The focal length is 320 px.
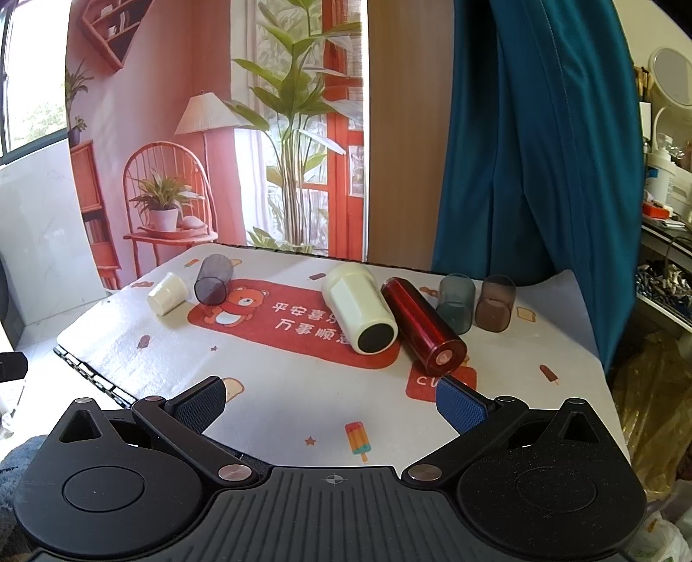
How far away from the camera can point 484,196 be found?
21.20 inches

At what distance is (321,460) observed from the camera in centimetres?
31.7

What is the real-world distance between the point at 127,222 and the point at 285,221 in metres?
0.686

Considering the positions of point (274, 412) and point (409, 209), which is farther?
point (409, 209)

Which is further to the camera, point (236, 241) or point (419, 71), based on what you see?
point (236, 241)

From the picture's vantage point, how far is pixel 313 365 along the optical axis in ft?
1.466

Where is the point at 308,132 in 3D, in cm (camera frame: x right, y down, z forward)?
(-6.2, -47.1, 80.9)

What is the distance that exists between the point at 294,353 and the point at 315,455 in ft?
0.571

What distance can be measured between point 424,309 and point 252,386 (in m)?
0.264

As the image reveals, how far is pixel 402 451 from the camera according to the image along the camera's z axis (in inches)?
12.62

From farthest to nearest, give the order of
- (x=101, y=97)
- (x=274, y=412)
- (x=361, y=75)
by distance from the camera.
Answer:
(x=101, y=97), (x=361, y=75), (x=274, y=412)

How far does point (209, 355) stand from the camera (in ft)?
1.520

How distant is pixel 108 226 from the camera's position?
1.099 metres

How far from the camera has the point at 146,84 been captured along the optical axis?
767mm

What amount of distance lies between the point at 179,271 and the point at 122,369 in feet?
1.160

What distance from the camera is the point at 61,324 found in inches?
55.35

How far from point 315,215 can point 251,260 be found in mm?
279

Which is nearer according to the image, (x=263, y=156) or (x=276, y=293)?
(x=276, y=293)

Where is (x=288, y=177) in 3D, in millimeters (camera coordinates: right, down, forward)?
(-124, -363, 891)

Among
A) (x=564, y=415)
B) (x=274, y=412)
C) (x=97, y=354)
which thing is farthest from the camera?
(x=97, y=354)

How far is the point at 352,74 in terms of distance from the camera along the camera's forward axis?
2.294 ft

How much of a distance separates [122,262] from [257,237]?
2.254ft

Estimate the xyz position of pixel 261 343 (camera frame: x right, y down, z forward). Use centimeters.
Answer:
(-10.7, 6.4, 48.7)
